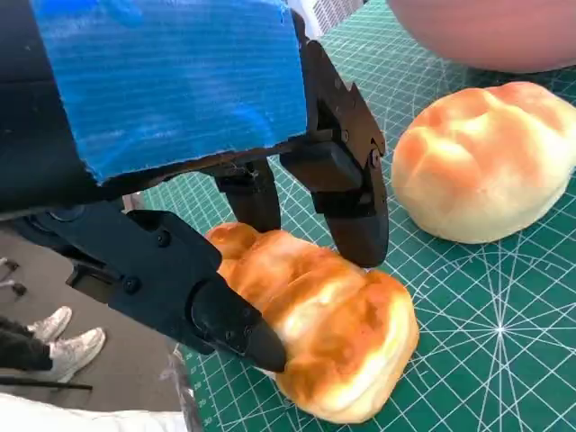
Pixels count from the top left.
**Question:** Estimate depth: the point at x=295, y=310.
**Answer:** ~12.3 centimetres

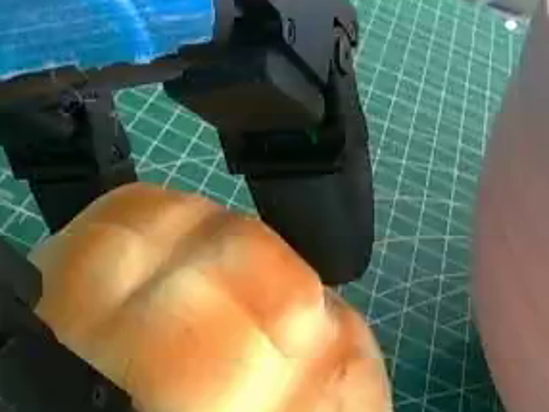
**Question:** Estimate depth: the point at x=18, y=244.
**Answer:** ~18.8 centimetres

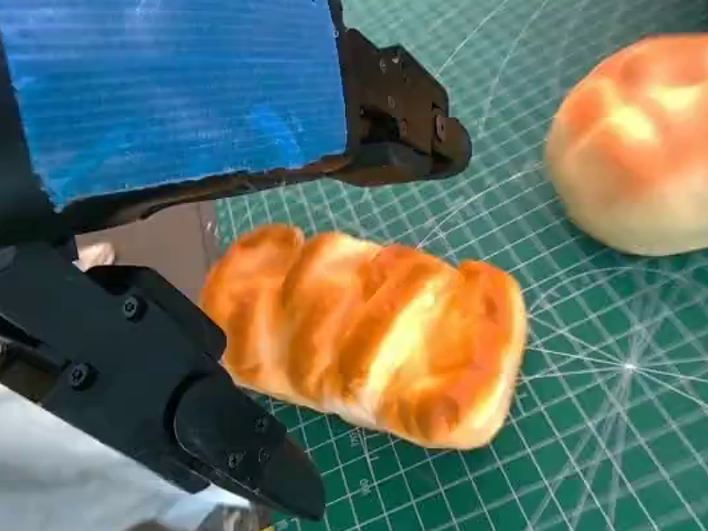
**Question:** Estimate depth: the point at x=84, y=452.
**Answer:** ~56.9 centimetres

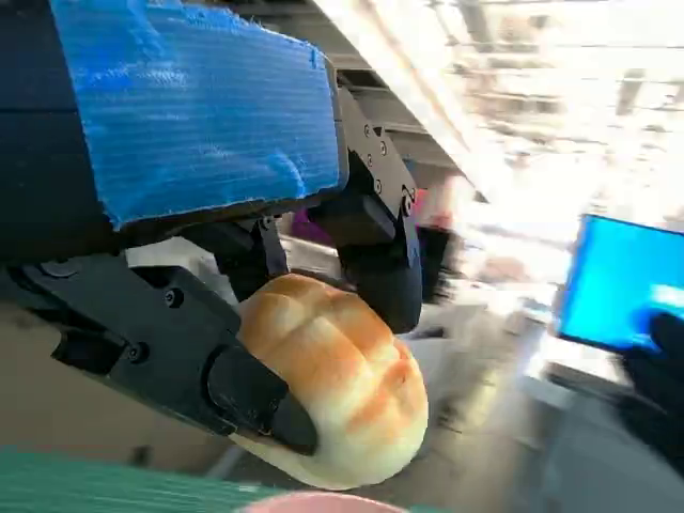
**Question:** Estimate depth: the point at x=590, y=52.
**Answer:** ~334.9 centimetres

